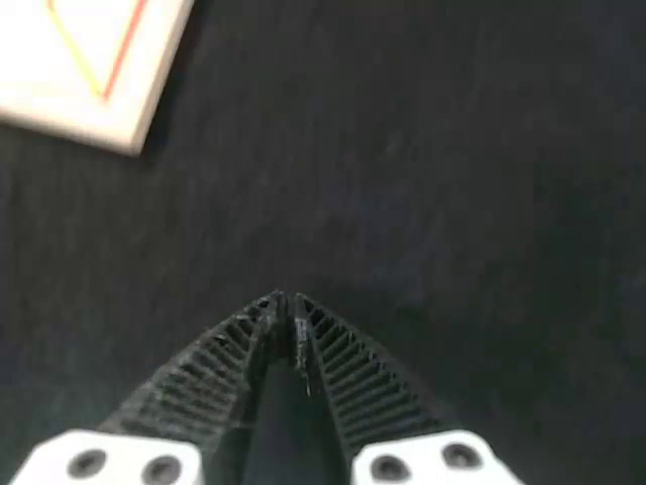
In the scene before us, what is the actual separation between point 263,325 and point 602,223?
118 mm

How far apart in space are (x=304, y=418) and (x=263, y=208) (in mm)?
63

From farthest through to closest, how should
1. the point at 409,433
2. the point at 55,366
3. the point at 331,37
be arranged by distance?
the point at 331,37, the point at 55,366, the point at 409,433

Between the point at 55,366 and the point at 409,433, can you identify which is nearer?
the point at 409,433

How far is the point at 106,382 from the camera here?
13.1 centimetres

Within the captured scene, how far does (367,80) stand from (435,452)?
0.375 feet

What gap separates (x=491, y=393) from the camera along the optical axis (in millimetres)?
141

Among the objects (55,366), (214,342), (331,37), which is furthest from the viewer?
(331,37)

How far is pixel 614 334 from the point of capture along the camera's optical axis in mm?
147

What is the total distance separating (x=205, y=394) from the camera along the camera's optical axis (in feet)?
0.292

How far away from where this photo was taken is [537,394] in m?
0.142

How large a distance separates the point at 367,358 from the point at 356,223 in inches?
2.06

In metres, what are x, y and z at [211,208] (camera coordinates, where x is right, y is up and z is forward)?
(-0.032, 0.008, 0.140)

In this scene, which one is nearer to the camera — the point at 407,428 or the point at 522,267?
the point at 407,428

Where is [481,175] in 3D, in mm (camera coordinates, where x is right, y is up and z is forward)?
(54, 19, 150)

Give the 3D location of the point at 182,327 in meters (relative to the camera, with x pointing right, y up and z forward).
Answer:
(-0.039, -0.027, 0.134)

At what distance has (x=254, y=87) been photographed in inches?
5.75

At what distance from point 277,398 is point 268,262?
0.040 meters

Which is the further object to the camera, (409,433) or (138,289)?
(138,289)

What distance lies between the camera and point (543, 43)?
0.524 feet

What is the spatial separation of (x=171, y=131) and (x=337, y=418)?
3.90 inches

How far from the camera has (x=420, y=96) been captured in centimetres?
15.2

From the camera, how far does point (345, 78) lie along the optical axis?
15.0cm
